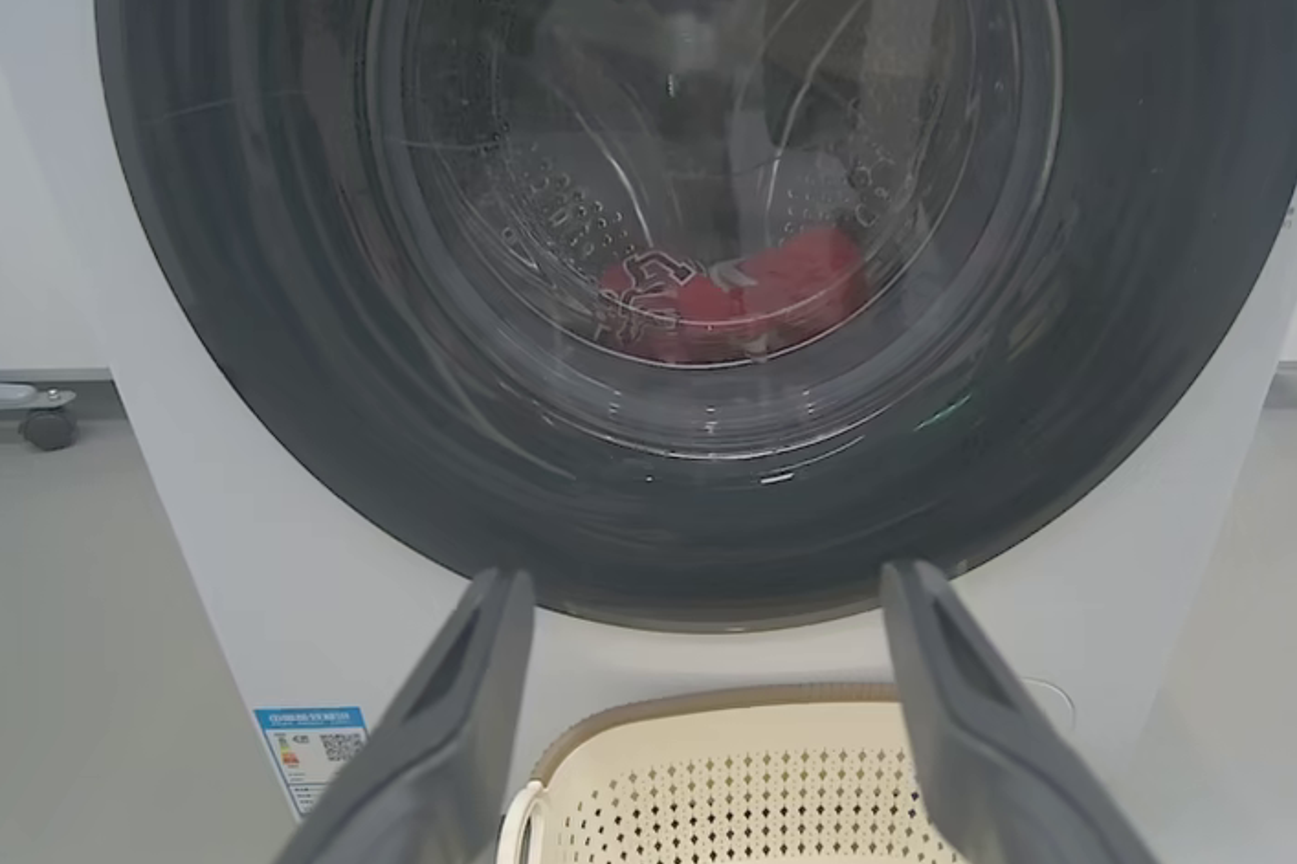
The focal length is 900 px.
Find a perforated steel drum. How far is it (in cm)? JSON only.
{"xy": [545, 193], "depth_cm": 45.7}
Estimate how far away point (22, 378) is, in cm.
108.0
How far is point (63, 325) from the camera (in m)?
1.032
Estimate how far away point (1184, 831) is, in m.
0.599
